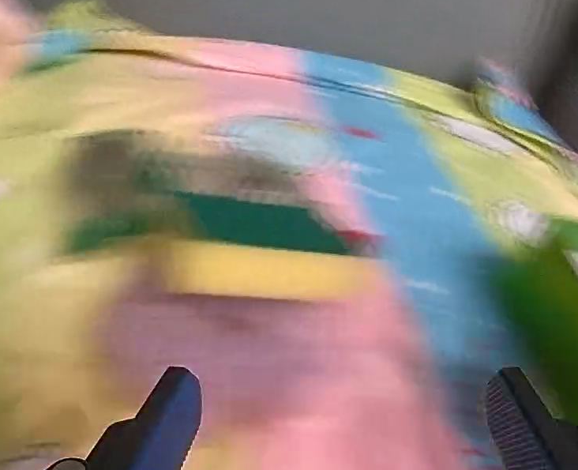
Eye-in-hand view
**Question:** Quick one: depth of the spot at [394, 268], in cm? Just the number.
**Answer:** 33.8

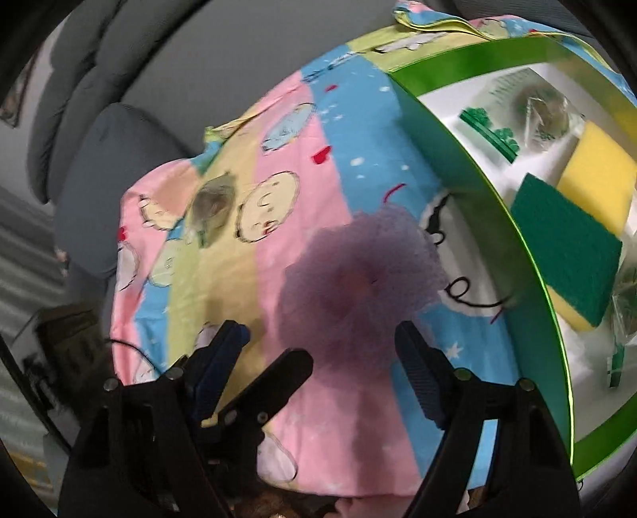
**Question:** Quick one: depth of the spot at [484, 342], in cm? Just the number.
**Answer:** 12.1

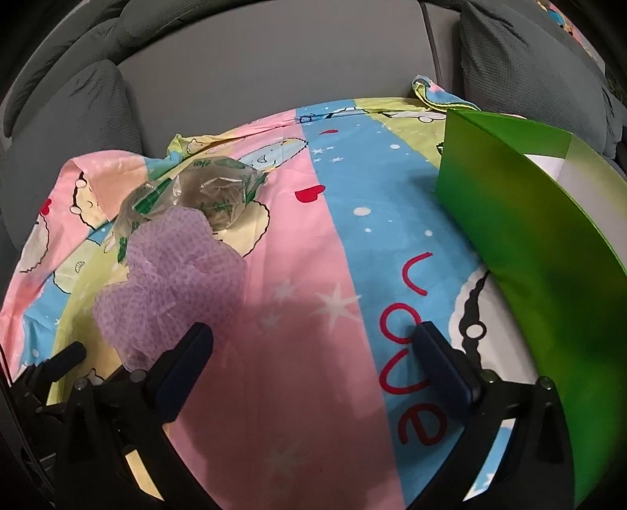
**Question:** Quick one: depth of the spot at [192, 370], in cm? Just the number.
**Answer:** 8.3

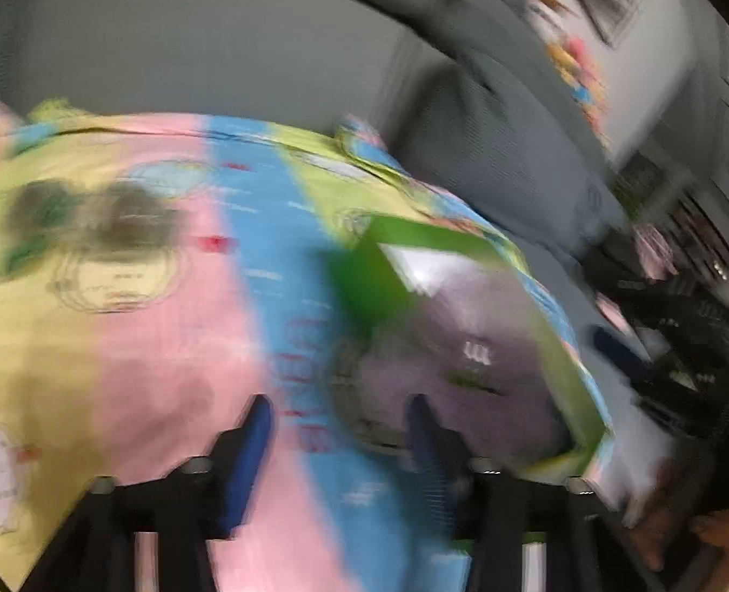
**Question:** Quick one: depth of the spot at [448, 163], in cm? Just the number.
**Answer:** 60.0

